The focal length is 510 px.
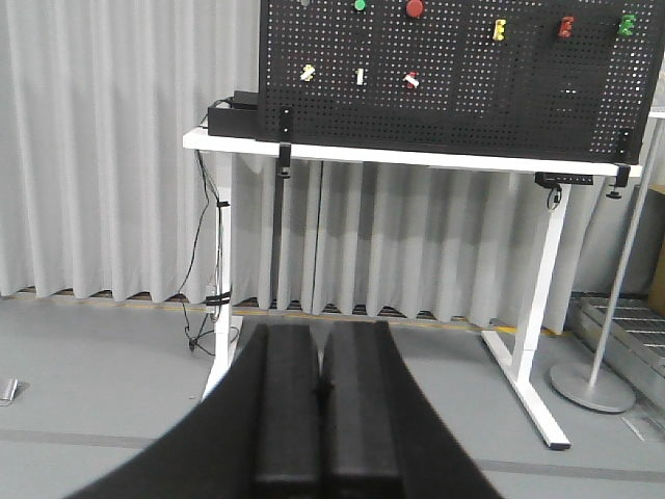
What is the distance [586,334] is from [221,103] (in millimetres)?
1725

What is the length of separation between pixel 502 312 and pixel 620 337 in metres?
0.468

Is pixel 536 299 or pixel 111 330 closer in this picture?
pixel 536 299

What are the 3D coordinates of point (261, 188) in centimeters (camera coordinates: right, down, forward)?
(-23.7, -15.3, 203.9)

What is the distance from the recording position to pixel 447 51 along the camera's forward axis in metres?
1.239

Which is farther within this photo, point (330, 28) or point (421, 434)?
point (330, 28)

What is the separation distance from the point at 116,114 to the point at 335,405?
205.7 cm

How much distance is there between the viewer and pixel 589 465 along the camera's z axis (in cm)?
145.6

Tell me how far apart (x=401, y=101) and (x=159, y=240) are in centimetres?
122.9

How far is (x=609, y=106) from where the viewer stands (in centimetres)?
129.4

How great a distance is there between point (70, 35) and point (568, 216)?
78.75 inches

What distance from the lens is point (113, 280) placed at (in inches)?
83.79

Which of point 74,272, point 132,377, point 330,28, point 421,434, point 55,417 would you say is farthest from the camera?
point 74,272

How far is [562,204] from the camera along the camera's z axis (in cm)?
158.4

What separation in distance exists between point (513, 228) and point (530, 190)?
0.164m

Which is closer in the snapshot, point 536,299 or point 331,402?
point 331,402

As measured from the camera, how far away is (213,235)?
2.108m

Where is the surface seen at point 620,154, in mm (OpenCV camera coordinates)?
(774, -187, 1331)

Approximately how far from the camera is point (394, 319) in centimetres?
217.1

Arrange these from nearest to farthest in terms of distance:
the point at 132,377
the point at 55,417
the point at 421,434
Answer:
the point at 421,434
the point at 55,417
the point at 132,377

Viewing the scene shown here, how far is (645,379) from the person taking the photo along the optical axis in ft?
5.726

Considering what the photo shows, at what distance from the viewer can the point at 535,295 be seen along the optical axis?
169.3cm

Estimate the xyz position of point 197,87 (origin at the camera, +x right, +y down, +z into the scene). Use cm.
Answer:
(-45.4, -51.5, 190.2)
